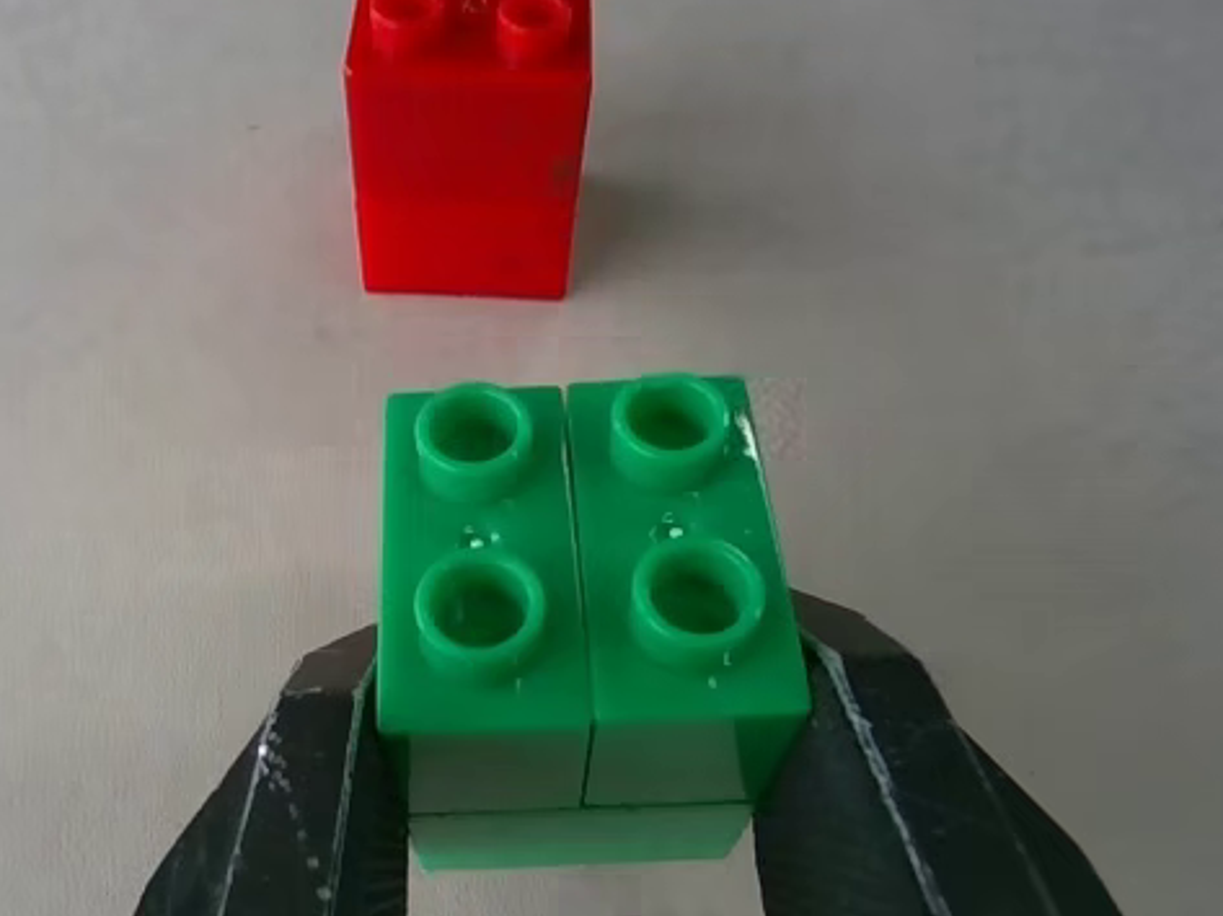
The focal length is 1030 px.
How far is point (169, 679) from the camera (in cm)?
12.1
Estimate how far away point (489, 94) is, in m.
0.129
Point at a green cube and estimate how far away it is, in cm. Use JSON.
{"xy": [598, 601], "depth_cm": 8.1}
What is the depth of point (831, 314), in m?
0.150
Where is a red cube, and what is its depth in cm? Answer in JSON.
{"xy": [469, 125], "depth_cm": 13.3}
